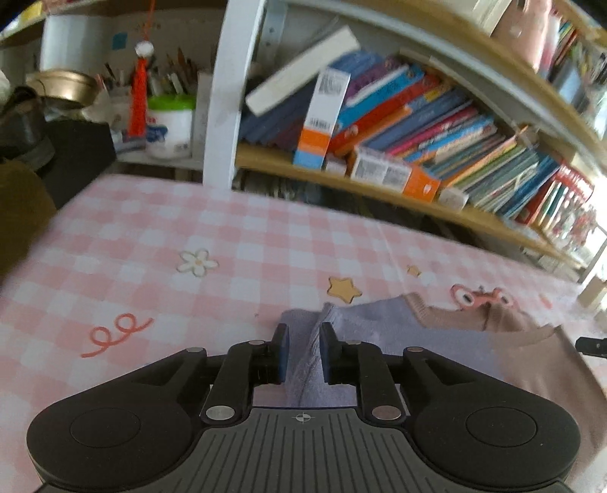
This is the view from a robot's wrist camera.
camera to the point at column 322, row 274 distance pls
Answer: Looks like 28.2cm.
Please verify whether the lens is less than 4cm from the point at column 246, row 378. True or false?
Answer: false
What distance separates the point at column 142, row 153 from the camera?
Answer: 39.7cm.
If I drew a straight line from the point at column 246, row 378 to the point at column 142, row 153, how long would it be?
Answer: Roughly 46.6cm.
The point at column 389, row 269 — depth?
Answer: Its depth is about 31.8cm.
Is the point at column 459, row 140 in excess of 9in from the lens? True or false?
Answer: true
